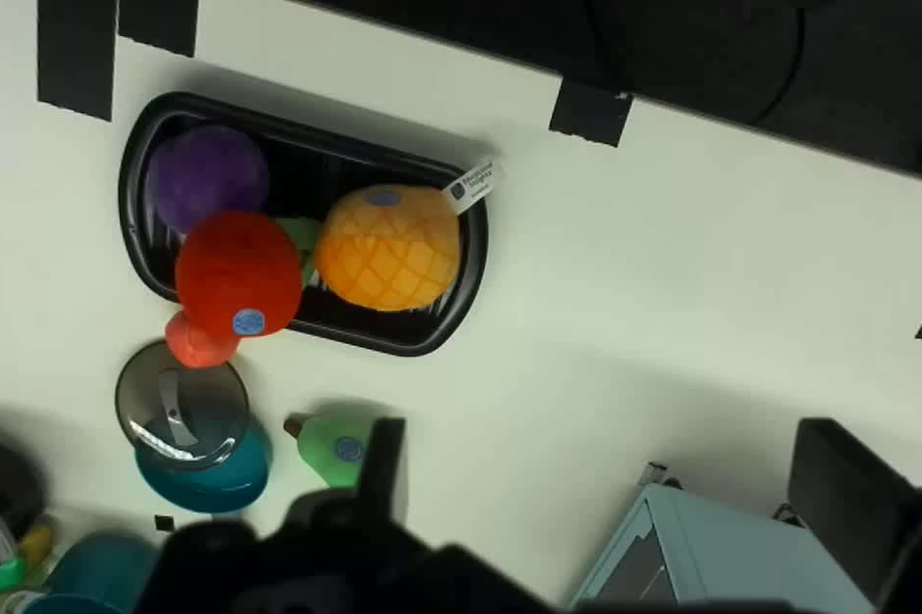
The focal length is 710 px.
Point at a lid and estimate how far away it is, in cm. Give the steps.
Pixel: (184, 416)
Edge pixels: (117, 388), (246, 432)
Size in the image = √((246 − 117)² + (432 − 388)²) = 136 px
True size ≈ 10.9 cm
Depth = focal length × true size / size in the image = 710 × 10.9 / 136 = 56.9 cm
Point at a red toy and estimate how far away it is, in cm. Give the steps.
Pixel: (240, 278)
Edge pixels: (233, 211), (242, 335)
Size in the image = √((242 − 233)² + (335 − 211)²) = 124 px
True size ≈ 7.6 cm
Depth = focal length × true size / size in the image = 710 × 7.6 / 124 = 43.5 cm
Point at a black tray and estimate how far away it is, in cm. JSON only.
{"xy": [326, 163], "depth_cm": 50.0}
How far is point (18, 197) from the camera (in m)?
0.52
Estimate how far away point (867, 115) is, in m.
1.23
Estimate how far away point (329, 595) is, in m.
0.11
